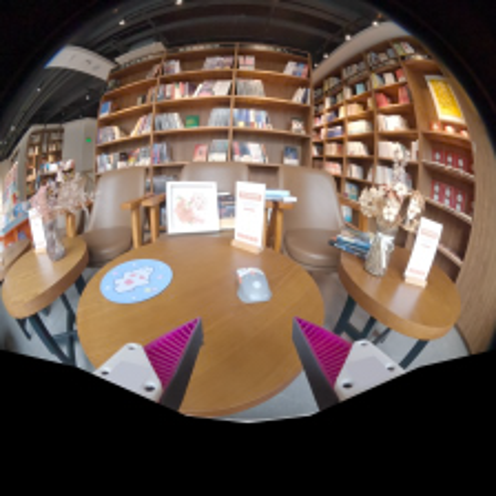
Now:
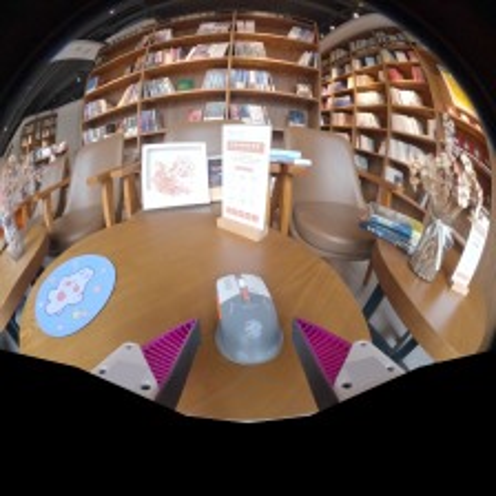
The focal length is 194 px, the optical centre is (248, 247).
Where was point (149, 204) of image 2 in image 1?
[172, 230]
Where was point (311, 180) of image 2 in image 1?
[299, 211]
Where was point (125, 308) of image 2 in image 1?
[183, 285]
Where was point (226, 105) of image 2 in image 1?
[229, 143]
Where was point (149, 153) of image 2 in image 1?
[172, 189]
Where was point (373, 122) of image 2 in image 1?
[361, 151]
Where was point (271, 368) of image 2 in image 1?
[265, 306]
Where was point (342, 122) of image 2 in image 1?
[334, 152]
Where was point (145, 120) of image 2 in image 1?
[156, 152]
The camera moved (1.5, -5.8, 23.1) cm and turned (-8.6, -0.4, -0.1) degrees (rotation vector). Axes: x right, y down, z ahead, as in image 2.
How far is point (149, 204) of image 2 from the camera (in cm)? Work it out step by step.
In image 1: (172, 230)
Lens distortion: too large to triangulate
Depth by eye ≈ 69.7 cm
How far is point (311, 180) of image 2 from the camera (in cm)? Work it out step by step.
In image 1: (299, 211)
Lens distortion: too large to triangulate
Depth by eye ≈ 93.1 cm
